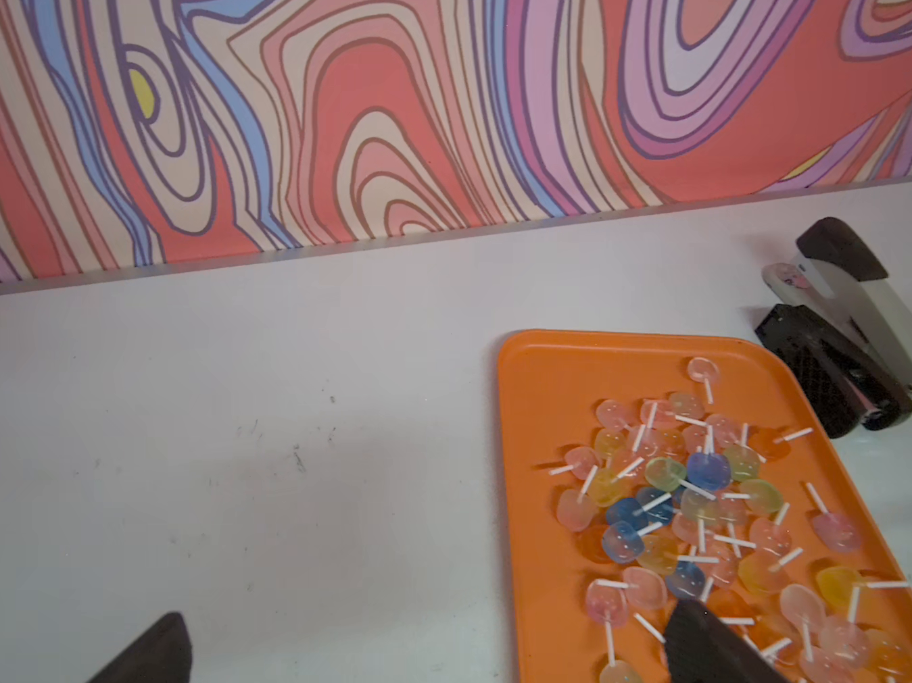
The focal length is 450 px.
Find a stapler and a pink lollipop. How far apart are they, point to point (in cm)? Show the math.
Stapler: at (867, 364), depth ≈ 32.9 cm
Pink lollipop: at (835, 530), depth ≈ 28.1 cm
Difference across the image ≈ 12.0 cm
Depth difference = 32.9 − 28.1 = 4.8 cm
Distance = √(difference across the image² + depth difference²) = √(12.0² + 4.8²) = 12.9 cm
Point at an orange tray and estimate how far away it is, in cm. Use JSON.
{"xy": [561, 369], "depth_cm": 35.5}
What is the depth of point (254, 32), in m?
0.345
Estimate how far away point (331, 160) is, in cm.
42.1
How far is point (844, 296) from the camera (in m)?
0.359
